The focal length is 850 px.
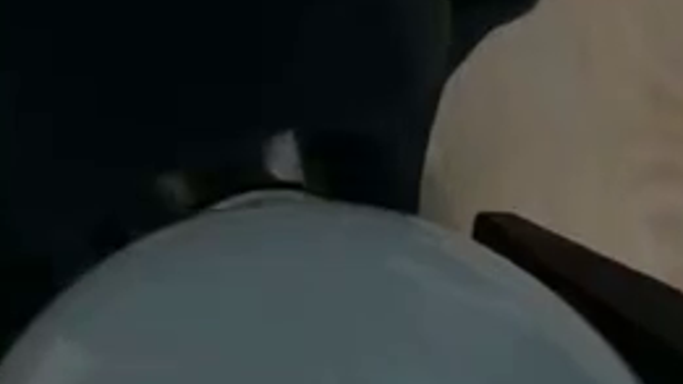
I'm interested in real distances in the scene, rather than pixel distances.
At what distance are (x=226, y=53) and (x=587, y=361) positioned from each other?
4.1cm

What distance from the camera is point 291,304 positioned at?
74mm

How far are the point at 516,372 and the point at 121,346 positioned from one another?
0.03 metres

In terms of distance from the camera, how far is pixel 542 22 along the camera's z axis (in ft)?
0.70

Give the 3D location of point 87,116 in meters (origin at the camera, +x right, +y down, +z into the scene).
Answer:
(-0.022, -0.006, 0.070)

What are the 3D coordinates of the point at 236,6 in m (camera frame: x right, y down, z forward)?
(-0.008, -0.015, 0.065)

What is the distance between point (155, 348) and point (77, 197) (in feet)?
0.05

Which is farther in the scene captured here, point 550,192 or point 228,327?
point 550,192

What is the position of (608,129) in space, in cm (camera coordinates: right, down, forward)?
(6.2, -1.6, 21.7)

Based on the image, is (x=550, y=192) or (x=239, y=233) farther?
(x=550, y=192)

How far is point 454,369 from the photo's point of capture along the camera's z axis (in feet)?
0.24

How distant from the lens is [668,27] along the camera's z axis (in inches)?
8.56

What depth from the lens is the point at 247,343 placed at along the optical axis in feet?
0.24

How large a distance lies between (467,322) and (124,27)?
1.50 inches

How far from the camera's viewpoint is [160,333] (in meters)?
0.07

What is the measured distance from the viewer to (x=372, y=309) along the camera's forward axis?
7.5 centimetres

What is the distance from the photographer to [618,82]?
0.22 m

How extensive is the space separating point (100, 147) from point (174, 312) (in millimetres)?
16

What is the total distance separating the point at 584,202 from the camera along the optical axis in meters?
0.22

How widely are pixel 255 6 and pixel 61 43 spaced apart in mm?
16
